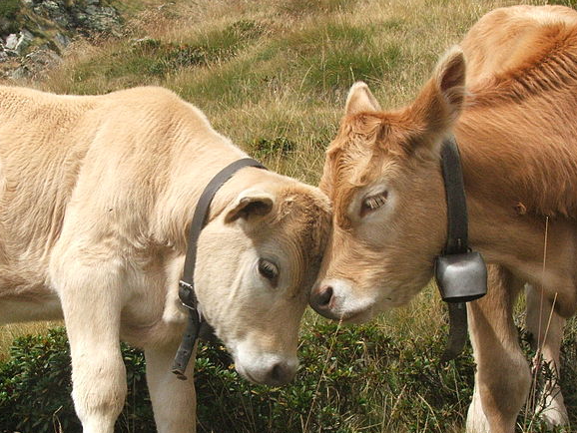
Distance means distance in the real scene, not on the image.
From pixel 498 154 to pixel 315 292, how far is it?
1.13m

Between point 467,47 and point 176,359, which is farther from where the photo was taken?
point 467,47

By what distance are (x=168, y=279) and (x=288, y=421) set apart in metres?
1.17

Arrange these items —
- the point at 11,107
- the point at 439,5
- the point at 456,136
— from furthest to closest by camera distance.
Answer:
the point at 439,5, the point at 11,107, the point at 456,136

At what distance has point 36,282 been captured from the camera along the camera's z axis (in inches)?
172

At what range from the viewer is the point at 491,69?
4.85 meters

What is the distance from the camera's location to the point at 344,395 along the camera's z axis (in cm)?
493

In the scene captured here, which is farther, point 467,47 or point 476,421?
point 467,47

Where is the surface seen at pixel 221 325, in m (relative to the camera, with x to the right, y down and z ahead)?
(-0.34, 0.56, 4.12)

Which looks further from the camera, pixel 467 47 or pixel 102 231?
pixel 467 47

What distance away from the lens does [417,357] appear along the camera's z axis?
16.3 ft

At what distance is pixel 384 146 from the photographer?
3.85m

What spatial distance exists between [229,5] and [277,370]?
50.4 ft

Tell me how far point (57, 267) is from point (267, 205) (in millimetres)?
1168

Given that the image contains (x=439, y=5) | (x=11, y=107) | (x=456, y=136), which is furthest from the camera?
(x=439, y=5)

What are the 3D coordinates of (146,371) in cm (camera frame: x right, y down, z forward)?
(-84, 92, 477)

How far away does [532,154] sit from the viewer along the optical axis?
397 cm

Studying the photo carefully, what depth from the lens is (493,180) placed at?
3.93 m

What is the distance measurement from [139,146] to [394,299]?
162 cm

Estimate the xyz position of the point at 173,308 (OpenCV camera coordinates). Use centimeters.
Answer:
(-61, 49, 428)

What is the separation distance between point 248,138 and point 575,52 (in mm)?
4991

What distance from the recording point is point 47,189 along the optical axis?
4482mm

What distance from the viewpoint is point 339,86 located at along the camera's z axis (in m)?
10.2
